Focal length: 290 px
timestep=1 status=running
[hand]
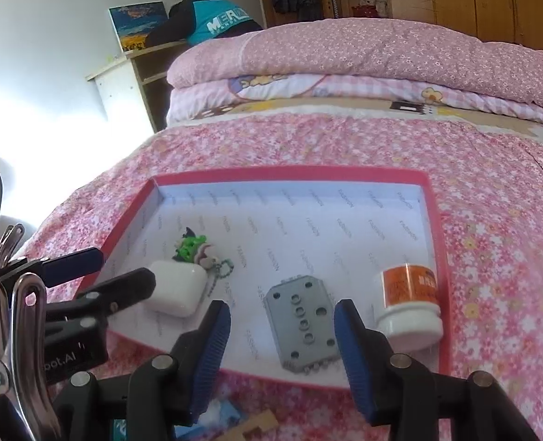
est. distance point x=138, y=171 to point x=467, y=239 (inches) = 18.2
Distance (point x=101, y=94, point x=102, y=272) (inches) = 59.9
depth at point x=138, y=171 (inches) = 17.1
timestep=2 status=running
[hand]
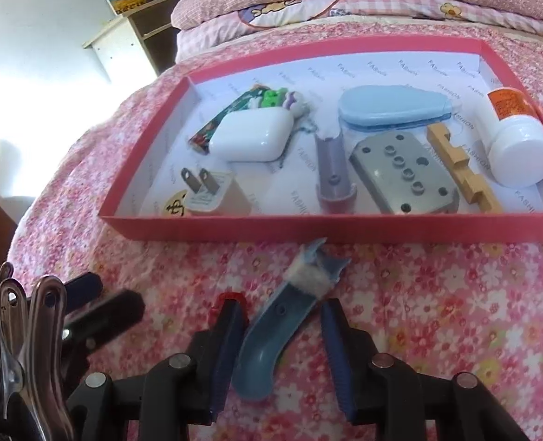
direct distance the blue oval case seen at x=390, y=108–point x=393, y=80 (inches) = 2.5
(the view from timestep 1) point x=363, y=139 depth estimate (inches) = 15.8
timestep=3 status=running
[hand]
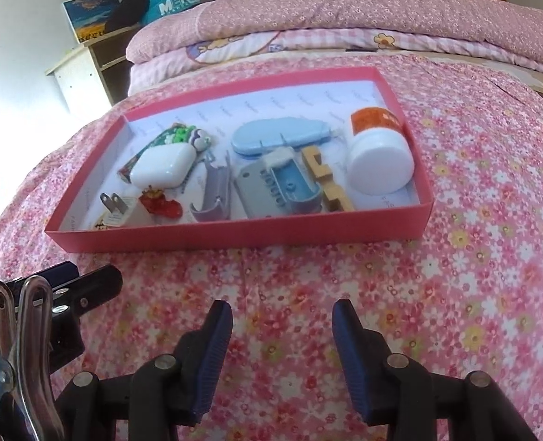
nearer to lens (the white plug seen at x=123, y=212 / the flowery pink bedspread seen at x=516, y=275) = flowery pink bedspread
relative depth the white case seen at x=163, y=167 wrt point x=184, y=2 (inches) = -38.2
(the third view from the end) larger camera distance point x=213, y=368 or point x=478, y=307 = point x=478, y=307
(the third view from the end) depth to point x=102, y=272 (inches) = 9.2
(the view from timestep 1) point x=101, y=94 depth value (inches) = 50.7
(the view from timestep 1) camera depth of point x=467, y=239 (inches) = 7.7
